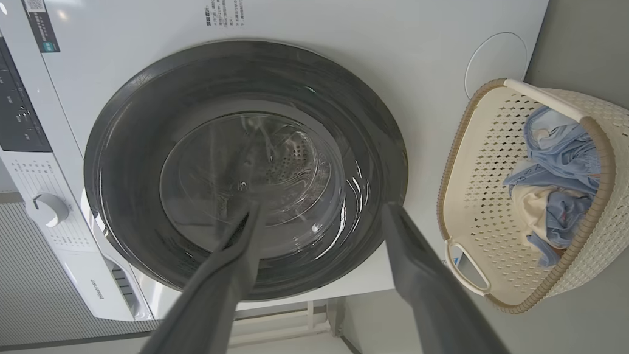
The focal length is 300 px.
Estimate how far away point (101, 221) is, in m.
0.421
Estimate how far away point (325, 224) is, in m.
0.550
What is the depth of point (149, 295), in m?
0.553
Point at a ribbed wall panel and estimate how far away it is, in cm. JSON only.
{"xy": [0, 272], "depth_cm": 166.6}
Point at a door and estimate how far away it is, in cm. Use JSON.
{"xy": [127, 143], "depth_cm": 37.6}
